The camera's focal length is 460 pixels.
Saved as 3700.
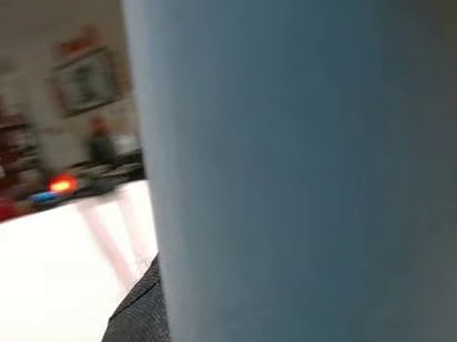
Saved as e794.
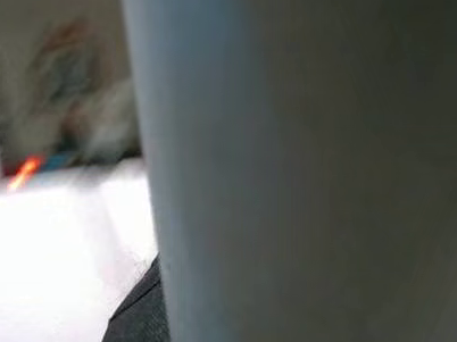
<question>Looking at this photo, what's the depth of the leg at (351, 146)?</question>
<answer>Close to 4.6 centimetres.</answer>
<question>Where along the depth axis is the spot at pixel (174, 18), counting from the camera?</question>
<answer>Approximately 4.7 centimetres.</answer>
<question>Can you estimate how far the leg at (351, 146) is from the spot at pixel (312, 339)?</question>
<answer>Just about 2.4 centimetres.</answer>
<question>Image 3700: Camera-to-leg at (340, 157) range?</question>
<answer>Depth: 4.4 centimetres.</answer>
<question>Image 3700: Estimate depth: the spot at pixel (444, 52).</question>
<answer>4.0 centimetres, roughly.</answer>
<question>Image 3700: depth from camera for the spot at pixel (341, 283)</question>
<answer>It's 4.8 centimetres away.</answer>
